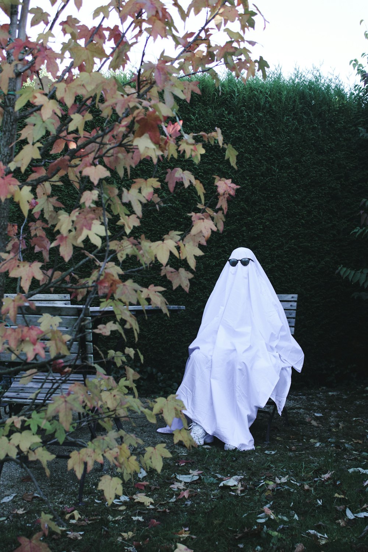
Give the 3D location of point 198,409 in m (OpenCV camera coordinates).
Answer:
(0.12, 1.09, 3.94)

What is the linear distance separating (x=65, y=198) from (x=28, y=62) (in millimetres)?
3281

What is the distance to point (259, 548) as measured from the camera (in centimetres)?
235

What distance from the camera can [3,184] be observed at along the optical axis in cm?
159

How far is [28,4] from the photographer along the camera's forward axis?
2.02 meters

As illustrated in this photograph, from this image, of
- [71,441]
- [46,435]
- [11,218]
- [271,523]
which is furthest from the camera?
[11,218]

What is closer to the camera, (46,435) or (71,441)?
(71,441)

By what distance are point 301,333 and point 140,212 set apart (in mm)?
4464

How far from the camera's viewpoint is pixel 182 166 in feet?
17.5

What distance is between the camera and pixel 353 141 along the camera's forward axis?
18.7 ft

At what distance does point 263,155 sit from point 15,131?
391cm

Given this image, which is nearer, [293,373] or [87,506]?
[87,506]

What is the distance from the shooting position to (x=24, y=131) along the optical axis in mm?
1763

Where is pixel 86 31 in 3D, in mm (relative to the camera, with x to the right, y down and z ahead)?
(-415, -1040, 2055)

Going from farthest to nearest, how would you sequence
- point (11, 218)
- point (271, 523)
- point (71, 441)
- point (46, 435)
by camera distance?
point (11, 218) > point (46, 435) > point (271, 523) > point (71, 441)

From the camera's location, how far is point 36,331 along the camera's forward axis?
5.32ft

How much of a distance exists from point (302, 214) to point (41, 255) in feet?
9.80

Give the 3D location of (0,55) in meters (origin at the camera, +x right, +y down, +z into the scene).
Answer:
(-0.78, -0.94, 2.06)

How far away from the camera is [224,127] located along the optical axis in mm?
5441

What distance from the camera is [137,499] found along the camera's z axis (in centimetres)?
283

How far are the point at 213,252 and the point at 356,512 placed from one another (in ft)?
10.5

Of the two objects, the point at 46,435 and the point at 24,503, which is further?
the point at 46,435

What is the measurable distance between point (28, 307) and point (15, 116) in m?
1.29
